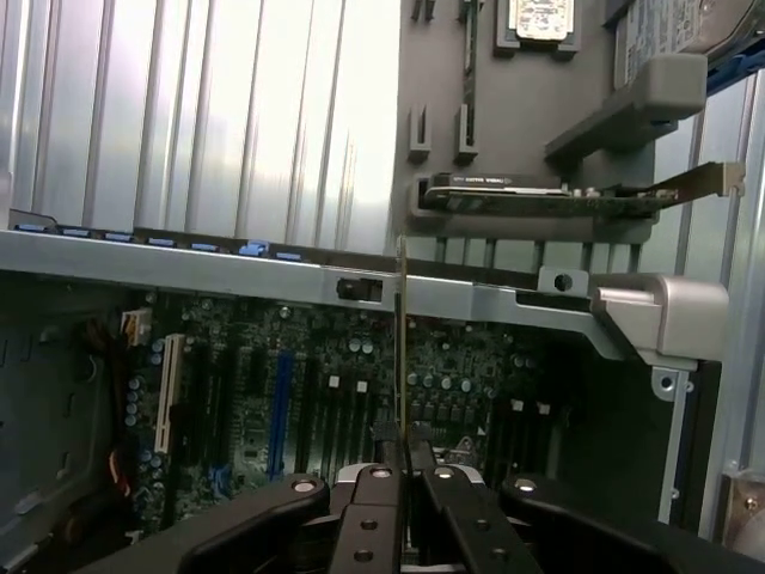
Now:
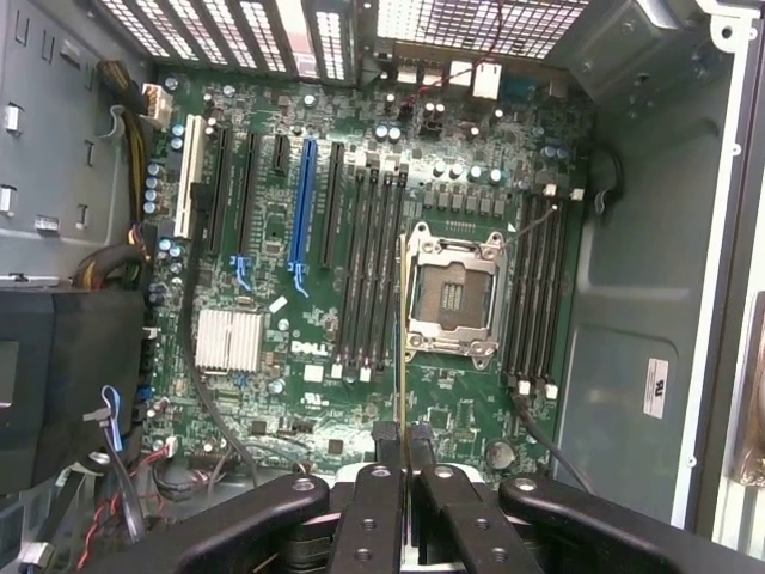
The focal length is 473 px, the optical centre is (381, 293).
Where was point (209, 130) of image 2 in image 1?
[187, 349]
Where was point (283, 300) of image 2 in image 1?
hidden
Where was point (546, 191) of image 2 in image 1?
[514, 407]
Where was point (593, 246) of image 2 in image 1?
[560, 450]
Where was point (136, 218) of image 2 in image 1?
[118, 434]
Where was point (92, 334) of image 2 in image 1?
out of view
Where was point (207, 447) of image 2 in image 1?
out of view
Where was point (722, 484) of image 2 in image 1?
out of view
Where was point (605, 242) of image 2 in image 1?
[569, 460]
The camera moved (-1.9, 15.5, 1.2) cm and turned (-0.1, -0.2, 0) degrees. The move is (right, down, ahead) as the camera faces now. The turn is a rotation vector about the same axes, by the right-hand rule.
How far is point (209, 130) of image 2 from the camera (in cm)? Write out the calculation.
Same point in image 1: (187, 349)
Lens distortion: small
Corrected for the turn = (187, 349) rotated by (0.1, 0.2, 0) degrees = (189, 348)
Parallax in y = 348 - 130 = 218 px
Pixels from centre = 348 - 293 = 55 px
Depth = (focal length · move down - pixels from centre · move ahead) / parallax = (473 · 15.5 - 55 · 1.2) / 218 = (7331.5 - 66) / 218 = 7265.5 / 218 = 33.3 cm
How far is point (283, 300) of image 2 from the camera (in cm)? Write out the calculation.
Same point in image 1: hidden, so can't triangulate
Depth ≈ 34.7 cm
